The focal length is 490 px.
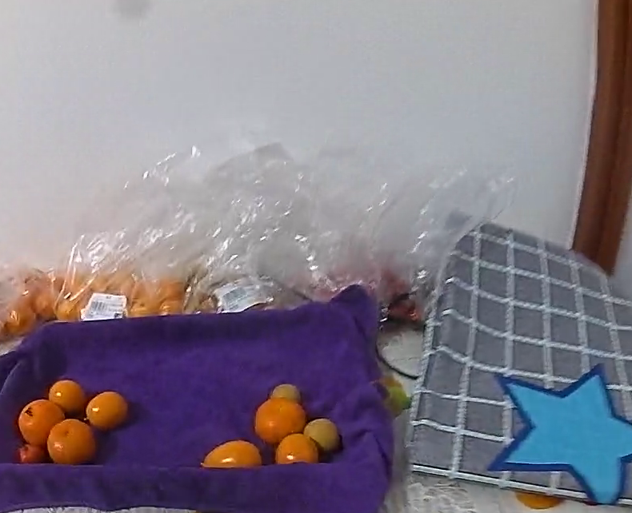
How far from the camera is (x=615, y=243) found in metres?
0.617

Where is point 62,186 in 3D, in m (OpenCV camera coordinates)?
(-0.326, -0.108, 0.586)

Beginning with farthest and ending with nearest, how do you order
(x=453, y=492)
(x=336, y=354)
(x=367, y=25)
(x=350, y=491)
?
1. (x=367, y=25)
2. (x=336, y=354)
3. (x=453, y=492)
4. (x=350, y=491)

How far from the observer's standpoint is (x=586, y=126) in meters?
0.614

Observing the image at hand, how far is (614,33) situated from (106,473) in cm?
74.4

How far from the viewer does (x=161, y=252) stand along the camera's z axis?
566 mm

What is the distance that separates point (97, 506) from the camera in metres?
0.301

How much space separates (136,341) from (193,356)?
6.5 centimetres

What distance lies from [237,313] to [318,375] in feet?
0.360

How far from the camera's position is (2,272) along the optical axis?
0.582 meters

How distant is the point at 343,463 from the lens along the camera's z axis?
306mm

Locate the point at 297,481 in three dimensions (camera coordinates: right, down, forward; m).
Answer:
(-0.012, 0.147, 0.299)

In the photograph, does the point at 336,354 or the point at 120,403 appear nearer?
the point at 120,403

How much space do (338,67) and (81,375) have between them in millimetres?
450

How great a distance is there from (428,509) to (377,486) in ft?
0.169

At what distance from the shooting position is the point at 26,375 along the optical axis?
41.3cm

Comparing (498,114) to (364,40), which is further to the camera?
(498,114)

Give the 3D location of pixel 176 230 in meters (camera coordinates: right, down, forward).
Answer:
(-0.162, -0.035, 0.566)

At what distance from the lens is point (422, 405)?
38.1 cm

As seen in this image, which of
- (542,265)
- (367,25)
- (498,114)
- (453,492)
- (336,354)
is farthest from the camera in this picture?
(498,114)

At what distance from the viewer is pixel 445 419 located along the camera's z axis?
1.199ft

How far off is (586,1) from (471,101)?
0.238 meters
